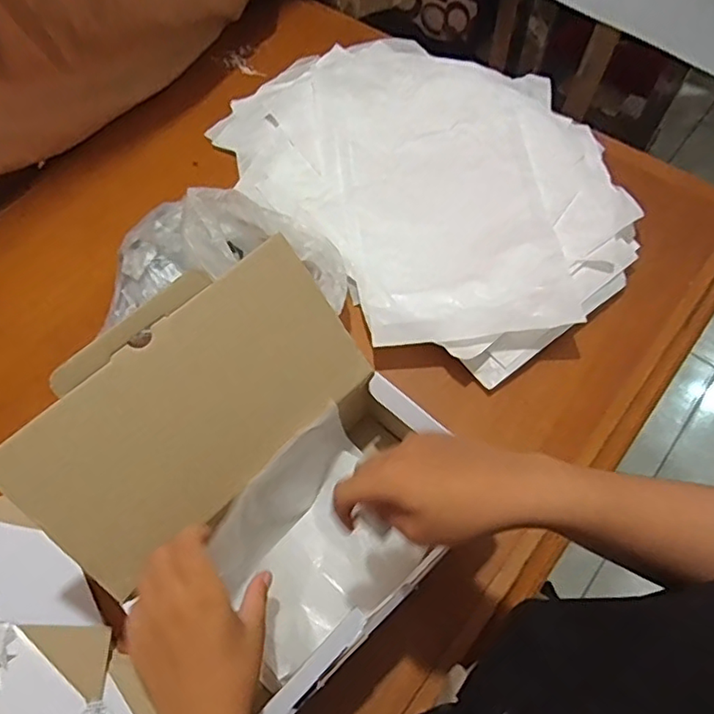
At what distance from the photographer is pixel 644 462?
1.559 m

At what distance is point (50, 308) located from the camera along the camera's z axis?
0.672 metres

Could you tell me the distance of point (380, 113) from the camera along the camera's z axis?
782mm

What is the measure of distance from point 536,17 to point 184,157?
1.147 metres

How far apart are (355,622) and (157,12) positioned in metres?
0.748

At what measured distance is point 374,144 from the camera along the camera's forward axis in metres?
0.754

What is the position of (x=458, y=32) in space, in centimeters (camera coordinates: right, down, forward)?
(29.6, -95.7, 181.9)

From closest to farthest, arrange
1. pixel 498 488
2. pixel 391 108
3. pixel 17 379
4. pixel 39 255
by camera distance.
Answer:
pixel 498 488, pixel 17 379, pixel 39 255, pixel 391 108

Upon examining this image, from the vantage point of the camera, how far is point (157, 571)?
14.58 inches

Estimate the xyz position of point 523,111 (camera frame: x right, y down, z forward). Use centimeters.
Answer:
(21.1, -31.0, 78.0)

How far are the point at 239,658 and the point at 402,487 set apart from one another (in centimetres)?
14.9

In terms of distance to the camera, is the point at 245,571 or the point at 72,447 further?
the point at 245,571

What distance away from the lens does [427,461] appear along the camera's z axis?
36.2 centimetres

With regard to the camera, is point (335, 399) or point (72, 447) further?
point (335, 399)

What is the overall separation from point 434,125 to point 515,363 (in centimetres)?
34.8

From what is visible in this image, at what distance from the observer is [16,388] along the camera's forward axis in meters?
0.626

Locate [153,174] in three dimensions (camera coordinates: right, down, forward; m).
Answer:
(-0.268, -0.238, 0.768)

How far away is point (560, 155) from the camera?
75.8 cm

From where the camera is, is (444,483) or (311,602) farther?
(311,602)

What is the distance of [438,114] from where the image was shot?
78.4 centimetres

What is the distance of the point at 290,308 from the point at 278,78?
520 millimetres

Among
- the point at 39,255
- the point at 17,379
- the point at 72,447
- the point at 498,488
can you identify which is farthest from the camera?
the point at 39,255

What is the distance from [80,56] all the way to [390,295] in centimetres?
49.0
